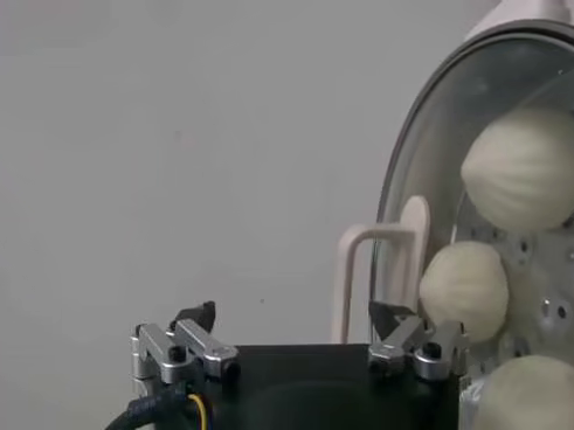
Please compute the straight-line distance between the surface at (42, 235) and the surface at (255, 81).
37.1 cm
Give me the depth of the surface at (255, 81).
54.3 cm
Depth estimate for the surface at (42, 235), please.
52.5 cm
Which one's further back, the surface at (364, 255) or the surface at (497, 289)?
The surface at (364, 255)
What's the 3D distance the surface at (497, 289) to the surface at (344, 138)?
32.8 cm
Find the depth of the surface at (344, 138).
55.4 cm
How far does the camera sit from the surface at (124, 83)?
52.8 cm
From where this photo was taken, how far away is the surface at (214, 35)?
53.6 cm
